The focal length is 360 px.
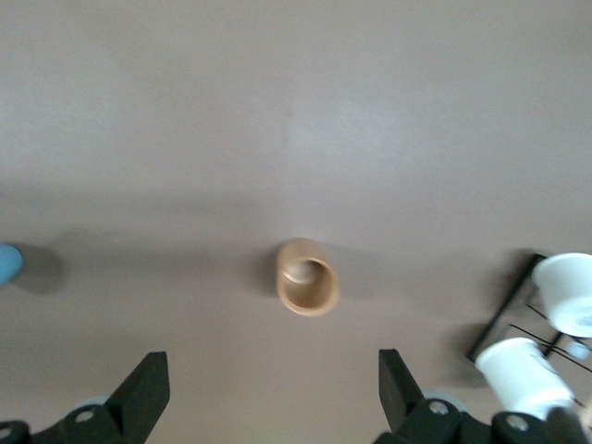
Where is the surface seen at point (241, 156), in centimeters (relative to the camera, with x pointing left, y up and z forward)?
(8.8, 10.4, 55.9)

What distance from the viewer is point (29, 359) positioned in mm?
599

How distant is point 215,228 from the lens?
577 mm

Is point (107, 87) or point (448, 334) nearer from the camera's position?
point (107, 87)

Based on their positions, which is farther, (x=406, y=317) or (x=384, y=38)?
(x=406, y=317)

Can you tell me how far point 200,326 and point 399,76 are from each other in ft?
1.697

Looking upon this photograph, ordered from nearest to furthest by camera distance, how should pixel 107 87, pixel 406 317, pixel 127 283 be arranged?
pixel 107 87
pixel 127 283
pixel 406 317

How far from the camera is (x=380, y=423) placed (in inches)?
25.99

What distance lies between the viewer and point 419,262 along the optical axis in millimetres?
607

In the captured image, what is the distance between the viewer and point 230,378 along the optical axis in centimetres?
62.6

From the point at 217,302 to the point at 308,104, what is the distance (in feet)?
1.153

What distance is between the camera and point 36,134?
1.750 feet

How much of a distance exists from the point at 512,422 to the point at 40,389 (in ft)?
2.482

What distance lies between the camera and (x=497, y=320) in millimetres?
628

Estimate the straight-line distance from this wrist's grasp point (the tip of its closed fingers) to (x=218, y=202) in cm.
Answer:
43.2

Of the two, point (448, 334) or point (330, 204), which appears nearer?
point (330, 204)

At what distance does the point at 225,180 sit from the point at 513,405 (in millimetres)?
529

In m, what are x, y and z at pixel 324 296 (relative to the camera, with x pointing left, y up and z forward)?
(-0.037, -0.103, 0.508)

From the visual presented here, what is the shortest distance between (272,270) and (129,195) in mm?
255

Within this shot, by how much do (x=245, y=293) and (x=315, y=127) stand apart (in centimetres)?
29.4

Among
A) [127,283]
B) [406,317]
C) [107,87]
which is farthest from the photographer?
[406,317]

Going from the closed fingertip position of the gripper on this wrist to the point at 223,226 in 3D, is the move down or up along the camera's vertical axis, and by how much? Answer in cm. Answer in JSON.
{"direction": "up", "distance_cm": 5.5}

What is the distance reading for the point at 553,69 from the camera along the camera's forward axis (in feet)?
1.842

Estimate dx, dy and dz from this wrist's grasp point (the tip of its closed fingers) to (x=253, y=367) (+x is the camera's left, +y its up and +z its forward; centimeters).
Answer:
(6.7, -19.3, 46.1)

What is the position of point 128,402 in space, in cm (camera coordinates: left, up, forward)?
(5.5, -5.8, 11.4)

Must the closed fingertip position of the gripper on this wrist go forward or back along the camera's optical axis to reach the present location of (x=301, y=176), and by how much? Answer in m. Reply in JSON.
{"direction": "forward", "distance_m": 0.406}

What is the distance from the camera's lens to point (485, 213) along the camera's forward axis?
1.961ft
